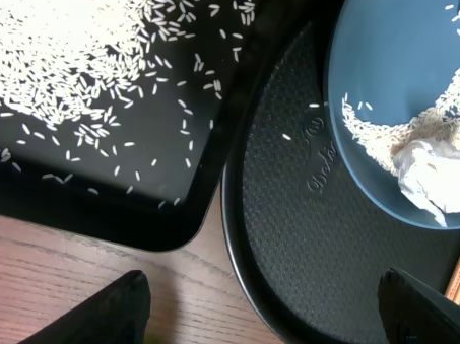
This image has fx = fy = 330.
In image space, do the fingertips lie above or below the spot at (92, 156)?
below
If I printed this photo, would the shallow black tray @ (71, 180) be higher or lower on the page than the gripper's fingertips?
higher
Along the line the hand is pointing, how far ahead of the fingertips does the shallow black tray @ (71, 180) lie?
11.3 cm
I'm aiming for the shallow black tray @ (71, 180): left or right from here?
left
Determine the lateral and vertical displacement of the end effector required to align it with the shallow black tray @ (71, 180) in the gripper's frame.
12.2 cm left, 2.5 cm down
